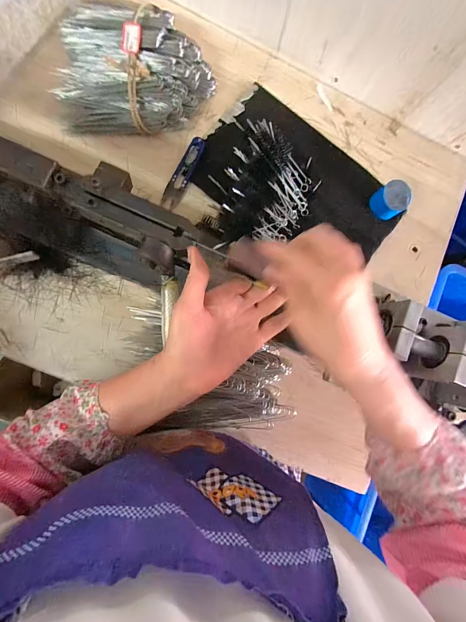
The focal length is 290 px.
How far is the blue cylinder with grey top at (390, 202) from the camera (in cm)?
46.6
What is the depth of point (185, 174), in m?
0.431
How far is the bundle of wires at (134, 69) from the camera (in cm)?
42.4
